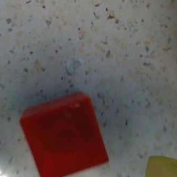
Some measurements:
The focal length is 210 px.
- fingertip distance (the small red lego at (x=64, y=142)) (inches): 0.4
